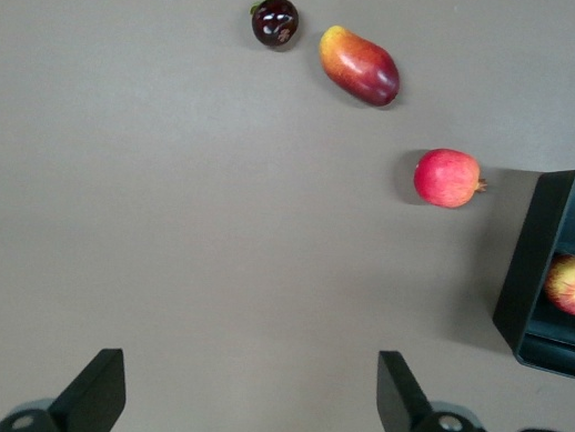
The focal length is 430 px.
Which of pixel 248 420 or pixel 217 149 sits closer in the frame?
pixel 217 149

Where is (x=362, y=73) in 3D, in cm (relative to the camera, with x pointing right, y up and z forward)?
(9.3, 17.7, 53.4)

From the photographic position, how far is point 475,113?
574mm

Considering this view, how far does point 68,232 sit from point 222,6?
407mm

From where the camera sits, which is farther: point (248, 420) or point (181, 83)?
point (248, 420)

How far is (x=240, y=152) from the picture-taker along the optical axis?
2.006 ft

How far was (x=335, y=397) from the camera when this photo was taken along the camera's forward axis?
651 millimetres

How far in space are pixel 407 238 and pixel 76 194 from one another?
0.49 m

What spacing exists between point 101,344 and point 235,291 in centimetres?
24.0

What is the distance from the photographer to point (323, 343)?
641mm

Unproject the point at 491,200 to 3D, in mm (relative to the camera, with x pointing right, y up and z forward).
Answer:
(277, 21, 589)

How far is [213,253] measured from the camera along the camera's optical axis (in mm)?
637

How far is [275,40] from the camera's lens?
1.802 ft

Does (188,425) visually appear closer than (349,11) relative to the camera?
No

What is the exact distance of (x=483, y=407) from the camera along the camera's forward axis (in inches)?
24.90

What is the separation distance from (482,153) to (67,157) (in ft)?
1.96

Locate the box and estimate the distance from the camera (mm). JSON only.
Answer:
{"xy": [526, 272], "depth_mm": 541}

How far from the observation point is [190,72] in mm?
602
